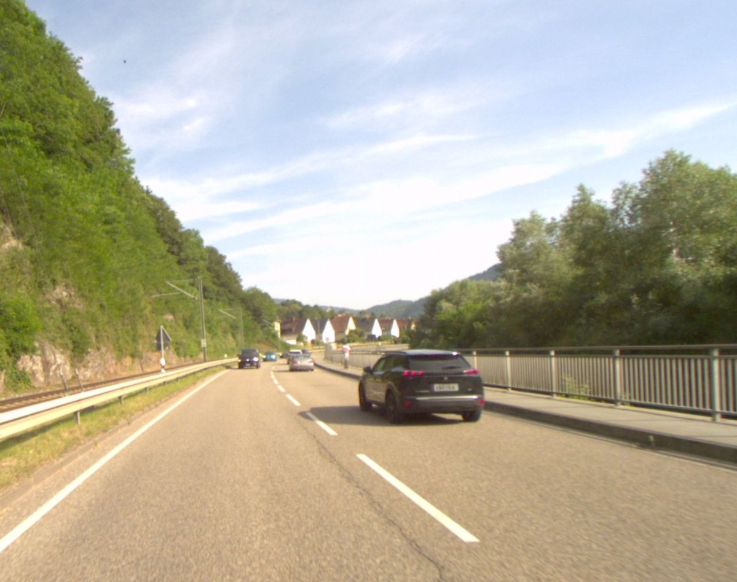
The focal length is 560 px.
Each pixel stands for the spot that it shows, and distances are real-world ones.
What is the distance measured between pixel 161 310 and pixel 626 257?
44.8 m

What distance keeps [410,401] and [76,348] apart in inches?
1111

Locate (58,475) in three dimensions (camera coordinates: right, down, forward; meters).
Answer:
(-4.15, 2.45, 6.53)

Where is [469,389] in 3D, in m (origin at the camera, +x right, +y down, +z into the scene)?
(1.53, 1.70, 10.07)

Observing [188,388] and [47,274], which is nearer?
[188,388]

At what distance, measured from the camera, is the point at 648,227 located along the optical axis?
4086cm

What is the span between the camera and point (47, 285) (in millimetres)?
31051

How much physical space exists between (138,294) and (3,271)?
839 inches

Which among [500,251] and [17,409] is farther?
[500,251]

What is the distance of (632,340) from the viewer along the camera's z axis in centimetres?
4091

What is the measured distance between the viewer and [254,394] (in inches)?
837

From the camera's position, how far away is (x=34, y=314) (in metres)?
24.7

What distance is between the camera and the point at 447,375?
10.7 m

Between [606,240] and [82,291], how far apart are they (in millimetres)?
34349

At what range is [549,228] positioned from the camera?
178 feet

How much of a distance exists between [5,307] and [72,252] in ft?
35.7

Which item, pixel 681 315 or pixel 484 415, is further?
pixel 681 315

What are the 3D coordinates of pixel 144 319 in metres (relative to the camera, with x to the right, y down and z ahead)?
(-20.15, 2.38, 46.79)

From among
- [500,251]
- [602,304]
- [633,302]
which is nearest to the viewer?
[602,304]

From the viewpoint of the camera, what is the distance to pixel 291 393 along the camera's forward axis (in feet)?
70.3

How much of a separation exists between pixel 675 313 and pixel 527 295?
10522 mm

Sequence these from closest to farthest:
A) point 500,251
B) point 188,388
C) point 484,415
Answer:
point 484,415 → point 188,388 → point 500,251

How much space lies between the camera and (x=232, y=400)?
1893cm
